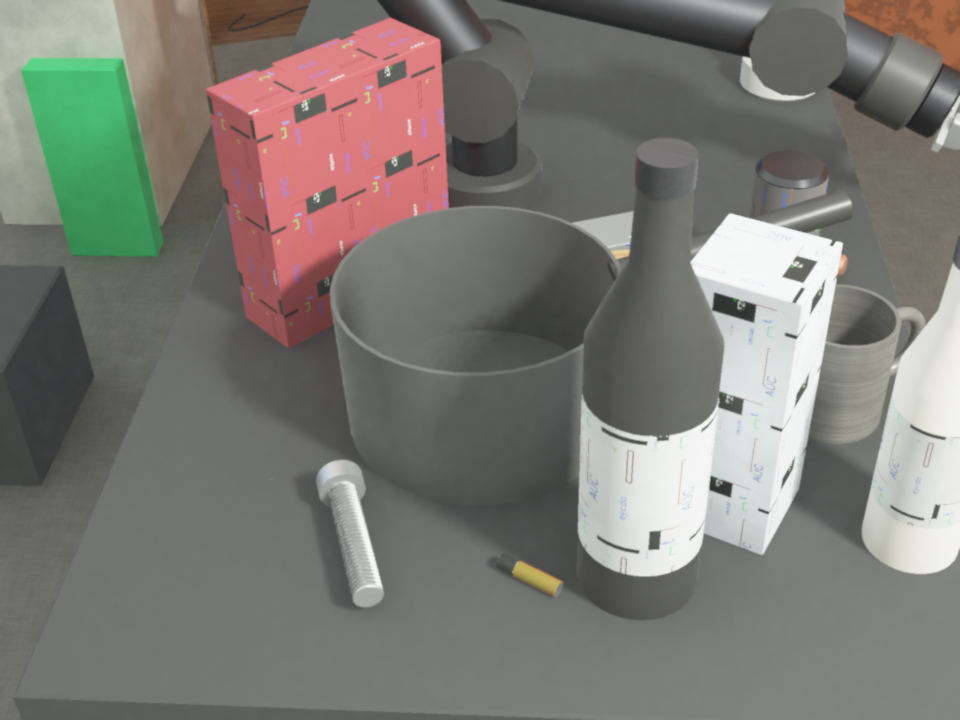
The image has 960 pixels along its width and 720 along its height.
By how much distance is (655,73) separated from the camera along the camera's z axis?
1357 millimetres

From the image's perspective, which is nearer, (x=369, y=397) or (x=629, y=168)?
(x=369, y=397)

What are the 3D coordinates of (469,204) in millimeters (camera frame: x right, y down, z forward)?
(-9, -138, 1121)

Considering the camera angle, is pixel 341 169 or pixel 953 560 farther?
pixel 341 169

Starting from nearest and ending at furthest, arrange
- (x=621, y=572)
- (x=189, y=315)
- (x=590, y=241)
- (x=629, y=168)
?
(x=621, y=572), (x=590, y=241), (x=189, y=315), (x=629, y=168)

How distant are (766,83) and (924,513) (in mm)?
430

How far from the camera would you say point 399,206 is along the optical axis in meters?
1.007

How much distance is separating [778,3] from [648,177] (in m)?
0.487

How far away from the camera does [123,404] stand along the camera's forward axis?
84.49 inches

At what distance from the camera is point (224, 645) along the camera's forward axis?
30.06 inches

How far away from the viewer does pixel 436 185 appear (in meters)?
1.026

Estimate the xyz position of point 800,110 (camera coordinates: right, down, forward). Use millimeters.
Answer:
(326, -253, 1281)

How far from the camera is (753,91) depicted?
1.303m

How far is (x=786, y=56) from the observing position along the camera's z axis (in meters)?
1.027

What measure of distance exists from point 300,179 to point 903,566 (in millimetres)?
493

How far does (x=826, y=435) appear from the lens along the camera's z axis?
0.886 meters

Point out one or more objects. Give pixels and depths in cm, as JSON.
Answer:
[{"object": "box", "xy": [326, 164], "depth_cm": 93.3}, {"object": "bolt", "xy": [351, 528], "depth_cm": 80.4}]

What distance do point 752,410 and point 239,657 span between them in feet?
1.114
